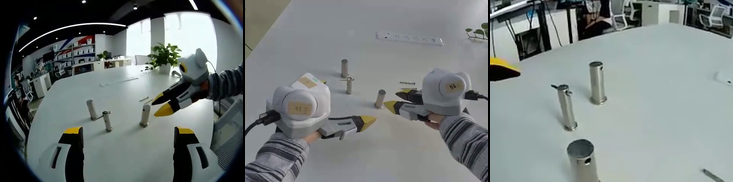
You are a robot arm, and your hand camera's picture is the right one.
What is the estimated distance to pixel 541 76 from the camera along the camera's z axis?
1.224 feet

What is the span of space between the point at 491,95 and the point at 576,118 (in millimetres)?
213

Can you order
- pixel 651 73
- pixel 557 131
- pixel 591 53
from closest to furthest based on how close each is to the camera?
pixel 557 131
pixel 651 73
pixel 591 53

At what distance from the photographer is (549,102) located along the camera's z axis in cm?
28.5

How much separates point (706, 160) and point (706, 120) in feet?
0.25

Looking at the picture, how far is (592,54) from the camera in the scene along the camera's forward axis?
47.6cm

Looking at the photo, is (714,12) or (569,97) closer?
(569,97)

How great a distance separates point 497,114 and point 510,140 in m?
0.08

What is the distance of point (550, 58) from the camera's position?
1.565 feet

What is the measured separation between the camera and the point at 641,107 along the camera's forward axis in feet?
0.88

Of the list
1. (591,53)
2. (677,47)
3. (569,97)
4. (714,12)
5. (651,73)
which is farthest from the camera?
(714,12)

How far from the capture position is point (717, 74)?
0.38 m

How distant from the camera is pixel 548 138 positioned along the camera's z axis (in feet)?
0.71

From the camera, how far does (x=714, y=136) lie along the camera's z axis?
209 mm

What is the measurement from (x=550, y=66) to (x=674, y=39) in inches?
18.07

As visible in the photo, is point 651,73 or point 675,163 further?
point 651,73

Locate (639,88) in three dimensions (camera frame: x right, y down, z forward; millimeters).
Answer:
(50, -5, 317)

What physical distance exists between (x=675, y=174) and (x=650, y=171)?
28 millimetres

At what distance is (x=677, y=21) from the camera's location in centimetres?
342.5

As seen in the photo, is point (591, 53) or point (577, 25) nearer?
point (591, 53)

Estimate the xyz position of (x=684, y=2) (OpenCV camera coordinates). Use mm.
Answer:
(1598, -1963, 3374)

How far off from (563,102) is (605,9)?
2366mm

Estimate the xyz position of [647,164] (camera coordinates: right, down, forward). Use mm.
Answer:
(40, 79, 179)
